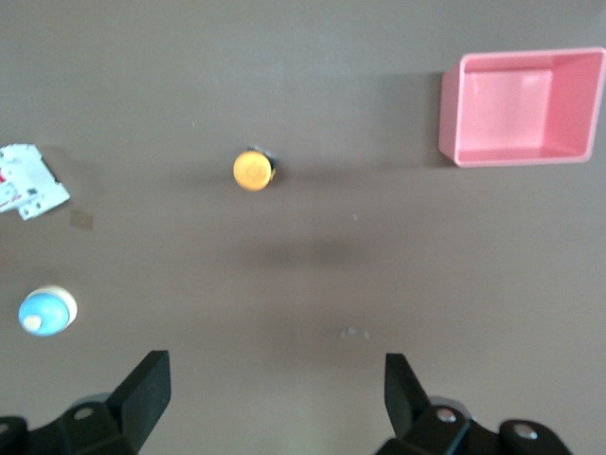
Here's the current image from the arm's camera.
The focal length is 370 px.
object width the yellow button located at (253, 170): 4.0 cm
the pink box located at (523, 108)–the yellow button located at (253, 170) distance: 33.1 cm
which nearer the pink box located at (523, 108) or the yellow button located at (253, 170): the yellow button
